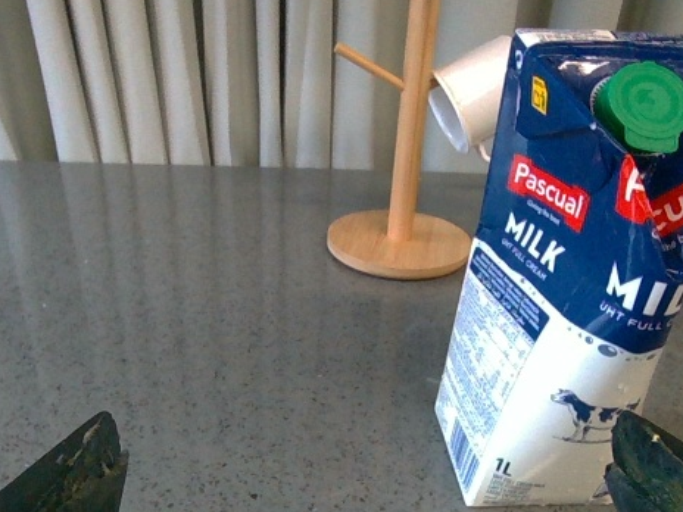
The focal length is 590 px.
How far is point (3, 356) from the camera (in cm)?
37.1
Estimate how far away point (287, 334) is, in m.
0.405
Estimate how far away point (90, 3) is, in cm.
62.4
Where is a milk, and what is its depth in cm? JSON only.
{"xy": [576, 258], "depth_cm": 21.7}
